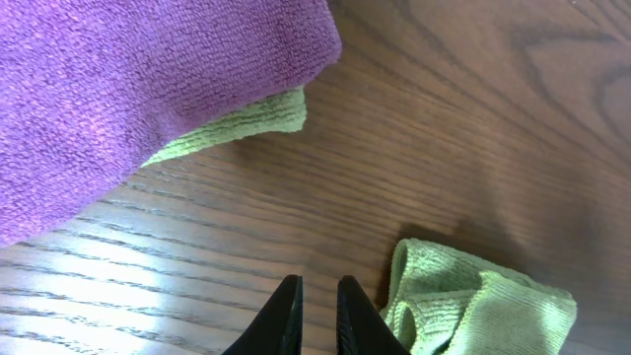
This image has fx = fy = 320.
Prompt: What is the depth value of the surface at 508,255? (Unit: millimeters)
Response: Around 247 millimeters.

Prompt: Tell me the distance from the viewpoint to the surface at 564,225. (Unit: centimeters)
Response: 26.4 centimeters, roughly.

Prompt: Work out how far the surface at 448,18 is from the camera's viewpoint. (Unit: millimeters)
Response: It's 200 millimeters away.

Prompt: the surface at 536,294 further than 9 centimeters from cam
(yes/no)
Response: Yes.

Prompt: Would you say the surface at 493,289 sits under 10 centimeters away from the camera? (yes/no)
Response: No.

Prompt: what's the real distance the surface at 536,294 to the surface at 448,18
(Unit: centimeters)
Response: About 18.3 centimeters apart.

